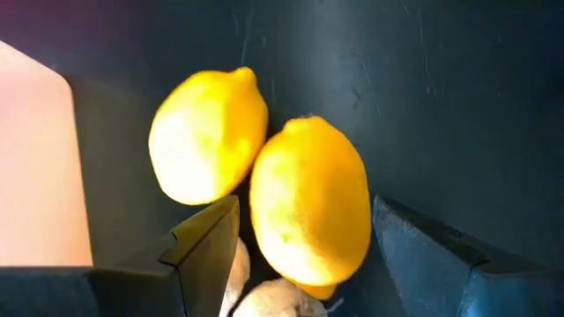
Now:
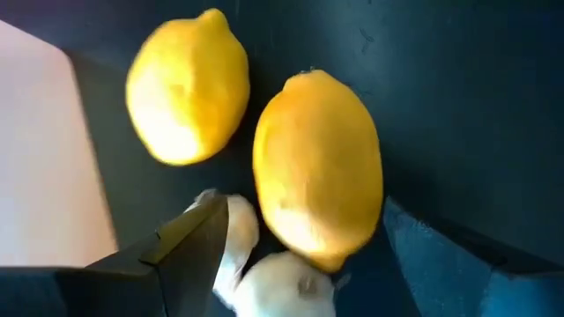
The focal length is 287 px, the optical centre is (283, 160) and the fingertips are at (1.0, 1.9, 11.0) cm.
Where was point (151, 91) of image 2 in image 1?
[176, 135]
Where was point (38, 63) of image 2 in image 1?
[39, 90]
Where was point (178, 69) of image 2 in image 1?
[209, 118]
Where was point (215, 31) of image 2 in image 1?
[246, 87]
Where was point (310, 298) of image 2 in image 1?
out of view
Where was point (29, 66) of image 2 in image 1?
[30, 92]
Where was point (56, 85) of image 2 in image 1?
[54, 112]
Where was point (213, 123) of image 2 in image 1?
[231, 170]
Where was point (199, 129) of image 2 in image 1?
[218, 174]
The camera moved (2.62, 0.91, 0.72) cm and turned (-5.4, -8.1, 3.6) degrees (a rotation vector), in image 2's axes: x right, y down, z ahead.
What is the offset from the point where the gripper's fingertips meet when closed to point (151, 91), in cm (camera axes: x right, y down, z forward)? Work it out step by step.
In image 1: (176, 135)
Lens distortion: small
With the camera's turn undone = (176, 135) rotated by (5.4, 8.1, -3.6) degrees = (217, 114)
Disparity in x = 217 − 151 = 66 px
Pixels from centre = 217 − 283 = -66 px
Depth = (focal length × move right − pixels from centre × move ahead) ÷ disparity = (287 × 2.62 − (-66) × 0.72) ÷ 66 = (751.94 − (-47.52)) ÷ 66 = 799.46 ÷ 66 = 12.1 cm
Right of the camera ≈ -5.7 cm
Down from the camera ≈ -3.0 cm
Offset = (right, down, depth) − fingertips = (-5.7, -3.0, 12.1) − (1.0, 1.9, 11.0) = (-6.7, -4.9, 1.1) cm
Between the fingers? no
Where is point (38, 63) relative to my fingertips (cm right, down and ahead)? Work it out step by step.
In image 1: (39, 90)
Lens distortion: small
With the camera's turn undone = (39, 90) rotated by (5.4, 8.1, -3.6) degrees = (93, 83)
Disparity in x = 93 − 38 = 55 px
Pixels from centre = 93 − 283 = -190 px
Depth = (focal length × move right − pixels from centre × move ahead) ÷ disparity = (287 × 2.62 − (-190) × 0.72) ÷ 55 = (751.94 − (-136.8)) ÷ 55 = 888.74 ÷ 55 = 16.2 cm
Right of the camera ≈ -14.1 cm
Down from the camera ≈ -5.6 cm
Offset = (right, down, depth) − fingertips = (-14.1, -5.6, 16.2) − (1.0, 1.9, 11.0) = (-15.1, -7.5, 5.2) cm
Between the fingers? no
